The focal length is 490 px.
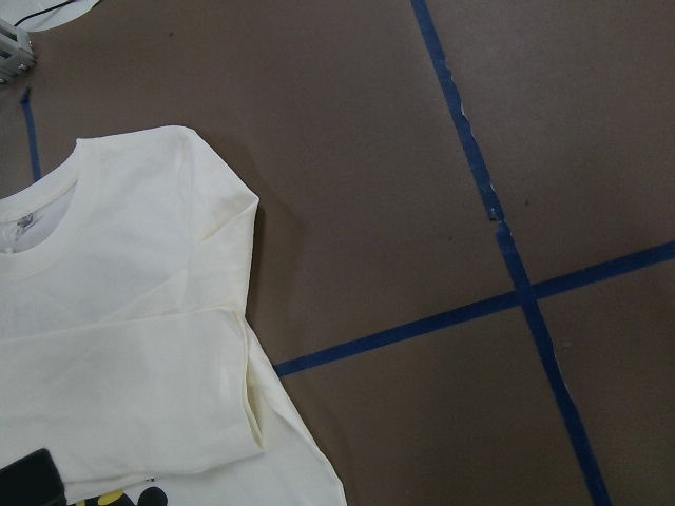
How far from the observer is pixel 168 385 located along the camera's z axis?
0.397 meters

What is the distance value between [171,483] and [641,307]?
0.364 metres

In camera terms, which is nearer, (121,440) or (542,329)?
(542,329)

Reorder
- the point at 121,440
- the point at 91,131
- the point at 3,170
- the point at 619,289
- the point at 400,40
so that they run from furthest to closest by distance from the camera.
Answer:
the point at 3,170
the point at 91,131
the point at 121,440
the point at 400,40
the point at 619,289

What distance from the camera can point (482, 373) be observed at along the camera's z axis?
1.050 ft

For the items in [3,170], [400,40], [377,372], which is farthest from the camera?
[3,170]

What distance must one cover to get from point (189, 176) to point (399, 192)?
0.607 feet

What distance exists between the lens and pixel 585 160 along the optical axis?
0.316m

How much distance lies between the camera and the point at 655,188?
0.300m

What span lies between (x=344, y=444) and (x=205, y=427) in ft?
0.352

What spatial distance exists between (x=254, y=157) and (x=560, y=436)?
301 mm

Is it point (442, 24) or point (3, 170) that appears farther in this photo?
point (3, 170)

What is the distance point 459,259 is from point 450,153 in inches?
3.02

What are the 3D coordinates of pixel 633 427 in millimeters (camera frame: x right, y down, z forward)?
(174, 104, 287)

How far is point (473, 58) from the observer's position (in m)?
0.351

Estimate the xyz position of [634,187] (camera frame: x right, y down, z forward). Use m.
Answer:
(0.184, -0.040, 0.304)

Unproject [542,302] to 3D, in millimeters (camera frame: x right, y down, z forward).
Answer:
(131, 32, 313)

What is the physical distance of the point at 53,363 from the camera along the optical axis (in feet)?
1.478

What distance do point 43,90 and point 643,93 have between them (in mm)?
542

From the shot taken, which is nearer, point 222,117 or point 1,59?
point 222,117

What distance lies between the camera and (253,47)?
421mm

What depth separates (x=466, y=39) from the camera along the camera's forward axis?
35.5 cm

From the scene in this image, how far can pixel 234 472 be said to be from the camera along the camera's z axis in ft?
1.212
